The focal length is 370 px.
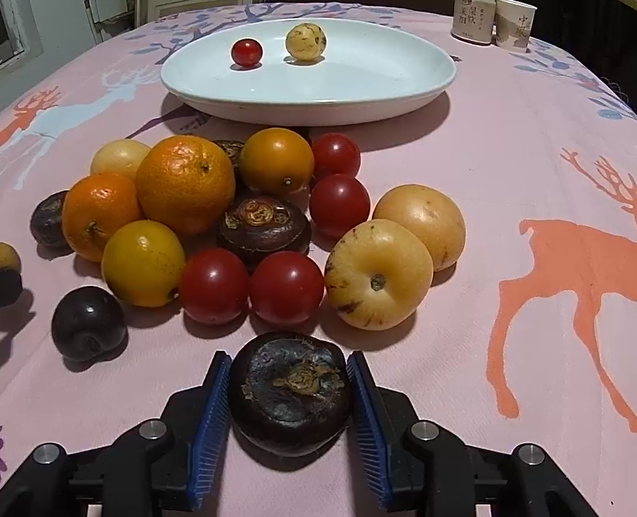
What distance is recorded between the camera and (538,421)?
4.38 inches

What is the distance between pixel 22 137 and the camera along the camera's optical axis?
0.28 m

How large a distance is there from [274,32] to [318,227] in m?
0.31

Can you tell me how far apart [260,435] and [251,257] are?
0.07 m

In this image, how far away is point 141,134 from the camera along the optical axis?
25.8 centimetres

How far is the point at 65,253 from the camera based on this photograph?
17.1 cm

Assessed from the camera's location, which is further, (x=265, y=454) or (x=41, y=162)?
(x=41, y=162)

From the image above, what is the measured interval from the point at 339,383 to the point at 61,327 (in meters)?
0.11

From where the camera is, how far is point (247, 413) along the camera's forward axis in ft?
0.33

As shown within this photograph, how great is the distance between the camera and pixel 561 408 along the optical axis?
11.4cm

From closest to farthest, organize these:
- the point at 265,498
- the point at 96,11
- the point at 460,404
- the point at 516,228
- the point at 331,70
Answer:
the point at 265,498
the point at 460,404
the point at 516,228
the point at 331,70
the point at 96,11

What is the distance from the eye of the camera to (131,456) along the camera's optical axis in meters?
0.06

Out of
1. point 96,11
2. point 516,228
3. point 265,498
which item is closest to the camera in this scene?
point 265,498

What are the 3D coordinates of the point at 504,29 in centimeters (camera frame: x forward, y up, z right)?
(43.1, 35.4, 29.5)

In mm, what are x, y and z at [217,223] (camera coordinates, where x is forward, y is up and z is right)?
(160, 16, -45)

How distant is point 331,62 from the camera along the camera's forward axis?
13.00 inches

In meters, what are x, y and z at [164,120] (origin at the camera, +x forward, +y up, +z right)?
(0.269, 0.116, -0.126)

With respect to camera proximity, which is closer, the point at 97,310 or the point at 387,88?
the point at 97,310

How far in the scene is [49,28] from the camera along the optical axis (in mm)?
930

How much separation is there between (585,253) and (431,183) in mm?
104

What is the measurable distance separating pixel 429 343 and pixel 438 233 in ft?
0.15

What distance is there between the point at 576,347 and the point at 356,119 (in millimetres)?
180

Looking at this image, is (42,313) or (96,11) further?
(96,11)
